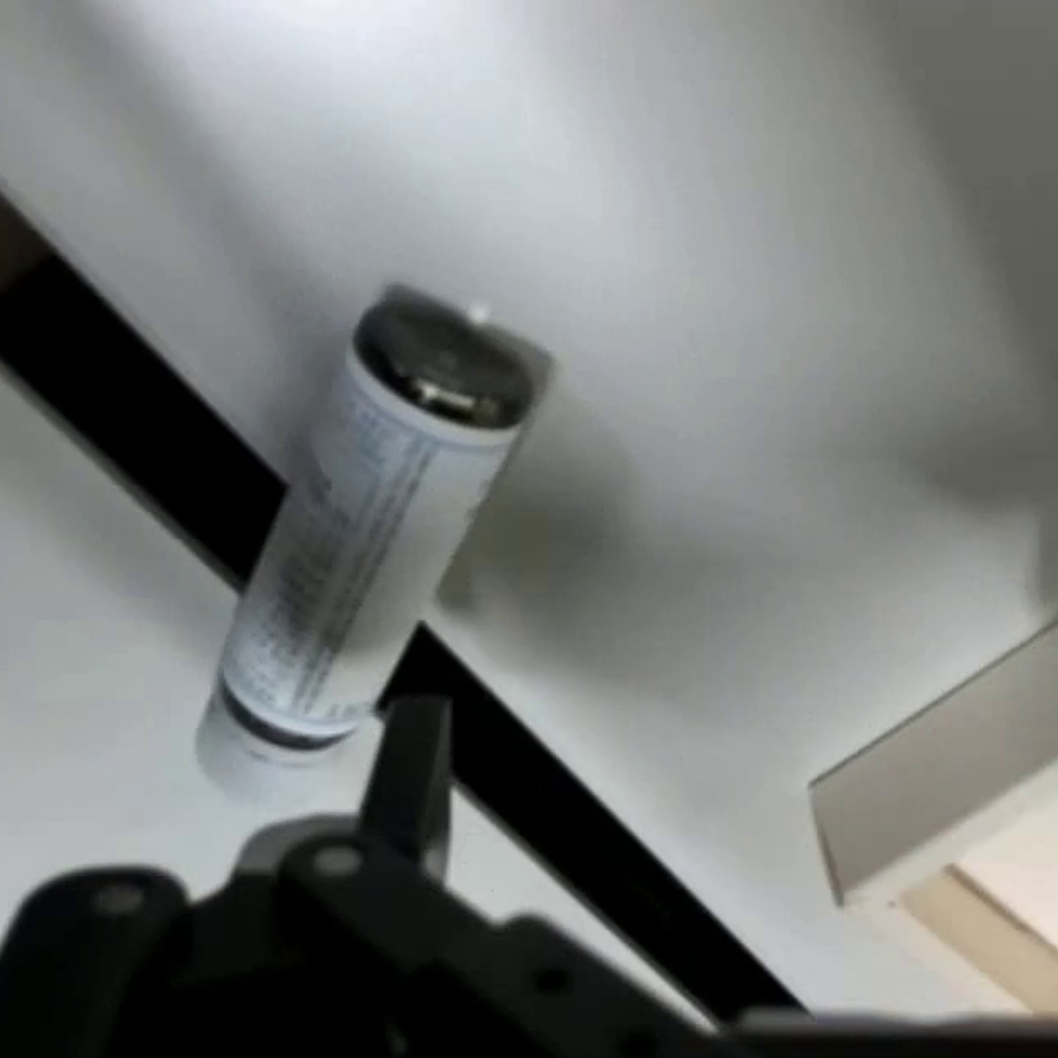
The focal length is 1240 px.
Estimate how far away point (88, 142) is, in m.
0.15
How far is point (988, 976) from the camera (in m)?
0.21
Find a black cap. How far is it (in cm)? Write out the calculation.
Pixel: (443, 364)
Opposite edges: (364, 316), (527, 410)
Apparent span = sqrt((527 - 364)^2 + (410 - 316)^2) = 188 px
Actual span ≈ 2.4 cm
Depth = focal length * actual span / apparent span = 1240 * 2.4 / 188 = 15.8 cm
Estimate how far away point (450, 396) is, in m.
0.15
